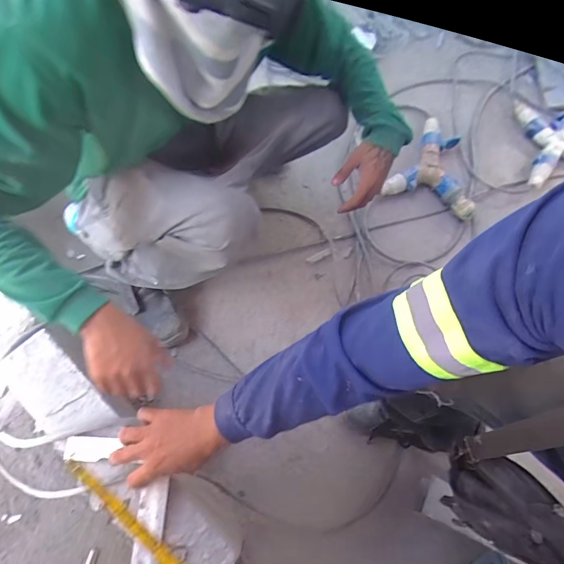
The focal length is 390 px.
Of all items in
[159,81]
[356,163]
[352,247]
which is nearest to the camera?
[159,81]

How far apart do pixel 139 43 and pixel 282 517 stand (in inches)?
32.23

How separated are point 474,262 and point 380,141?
433mm

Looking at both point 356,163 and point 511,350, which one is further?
point 356,163

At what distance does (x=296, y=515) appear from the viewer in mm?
761

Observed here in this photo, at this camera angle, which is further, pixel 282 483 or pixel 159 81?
pixel 282 483

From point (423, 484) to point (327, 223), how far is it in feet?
2.16

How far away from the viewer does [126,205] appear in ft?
1.99

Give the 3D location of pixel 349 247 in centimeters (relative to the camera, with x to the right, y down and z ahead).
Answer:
(17.8, -8.8, 102.8)

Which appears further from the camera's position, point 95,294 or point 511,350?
point 95,294

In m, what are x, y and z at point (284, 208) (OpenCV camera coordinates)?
(0.006, -0.199, 1.060)

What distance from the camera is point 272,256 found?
0.98 meters

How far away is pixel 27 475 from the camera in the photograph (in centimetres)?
73.6

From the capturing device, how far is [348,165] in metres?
0.66

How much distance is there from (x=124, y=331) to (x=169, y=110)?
0.31m

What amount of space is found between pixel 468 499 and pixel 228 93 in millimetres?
613

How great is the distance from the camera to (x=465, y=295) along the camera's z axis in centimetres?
28.3

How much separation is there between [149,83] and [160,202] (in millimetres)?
170

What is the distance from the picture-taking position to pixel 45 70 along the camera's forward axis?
0.41 m

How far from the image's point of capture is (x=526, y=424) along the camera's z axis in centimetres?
31.7

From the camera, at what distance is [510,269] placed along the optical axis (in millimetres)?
256

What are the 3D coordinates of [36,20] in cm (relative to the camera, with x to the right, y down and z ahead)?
(-24.6, -26.1, 39.2)

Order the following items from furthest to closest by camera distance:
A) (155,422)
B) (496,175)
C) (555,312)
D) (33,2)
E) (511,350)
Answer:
(496,175) → (155,422) → (33,2) → (511,350) → (555,312)
